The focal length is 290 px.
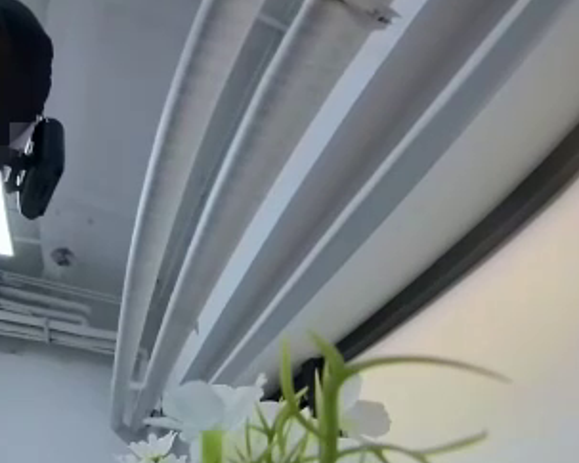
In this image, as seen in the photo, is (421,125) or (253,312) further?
(253,312)

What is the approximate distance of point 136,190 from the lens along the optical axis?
1.62 metres

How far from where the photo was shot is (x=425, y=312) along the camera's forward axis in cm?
87.2

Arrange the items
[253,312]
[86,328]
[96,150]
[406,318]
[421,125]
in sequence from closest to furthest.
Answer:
[421,125]
[406,318]
[253,312]
[96,150]
[86,328]

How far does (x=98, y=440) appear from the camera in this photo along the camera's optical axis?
1.49 meters

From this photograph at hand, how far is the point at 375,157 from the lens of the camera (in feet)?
2.62

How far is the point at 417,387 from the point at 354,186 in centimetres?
63.8

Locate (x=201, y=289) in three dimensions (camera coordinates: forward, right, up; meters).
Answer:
(1.010, -0.322, -0.204)

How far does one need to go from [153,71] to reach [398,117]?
1.17 meters

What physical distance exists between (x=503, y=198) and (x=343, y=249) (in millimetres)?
444

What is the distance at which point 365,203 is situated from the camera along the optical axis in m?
0.79

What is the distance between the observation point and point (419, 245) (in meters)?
0.77

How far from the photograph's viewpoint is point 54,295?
181.9 centimetres

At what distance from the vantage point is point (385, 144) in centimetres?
76.9

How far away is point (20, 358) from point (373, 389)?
8.643 feet

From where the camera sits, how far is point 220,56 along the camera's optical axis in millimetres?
618

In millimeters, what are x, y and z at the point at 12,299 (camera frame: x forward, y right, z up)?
(1630, -2158, -375)

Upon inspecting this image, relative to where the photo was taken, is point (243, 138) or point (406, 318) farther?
point (406, 318)

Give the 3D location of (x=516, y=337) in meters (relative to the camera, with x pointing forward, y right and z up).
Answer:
(0.603, 0.579, -0.222)

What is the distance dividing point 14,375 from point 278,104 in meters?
2.63

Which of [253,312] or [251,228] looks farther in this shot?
[253,312]

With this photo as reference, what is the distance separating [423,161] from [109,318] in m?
2.35

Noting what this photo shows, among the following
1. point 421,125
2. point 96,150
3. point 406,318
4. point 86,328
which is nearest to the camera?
point 421,125
